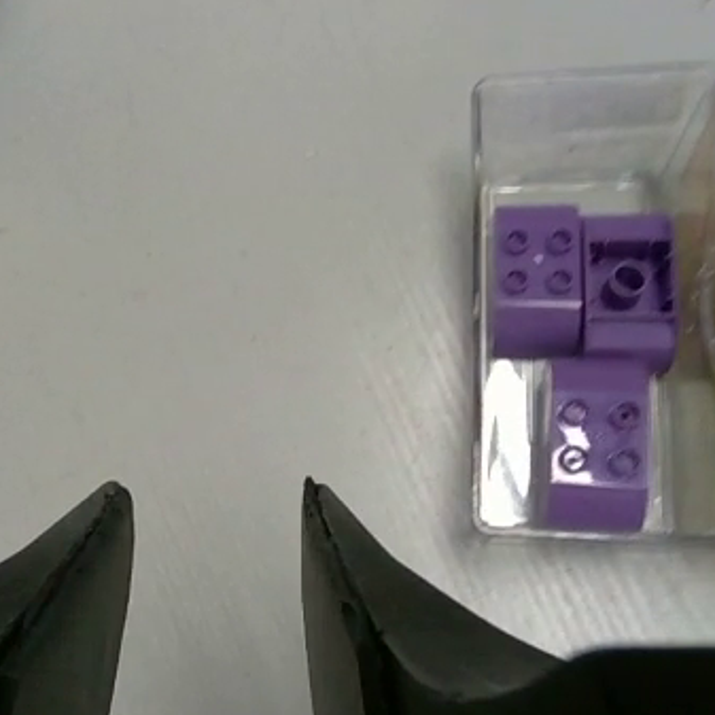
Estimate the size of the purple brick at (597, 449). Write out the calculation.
True size: about 5.9 cm
Edge pixels: (597, 359), (597, 531)
Apparent size = 531 - 359 = 172 px
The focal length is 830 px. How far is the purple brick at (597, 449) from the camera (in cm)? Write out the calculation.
Depth = focal length * true size / apparent size = 830 * 5.9 / 172 = 28.5 cm
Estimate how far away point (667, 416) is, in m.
0.310
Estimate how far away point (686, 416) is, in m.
0.304
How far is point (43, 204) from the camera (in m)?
0.394
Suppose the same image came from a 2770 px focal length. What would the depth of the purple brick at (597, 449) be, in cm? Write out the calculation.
Depth = focal length * true size / apparent size = 2770 * 5.9 / 172 = 95.0 cm
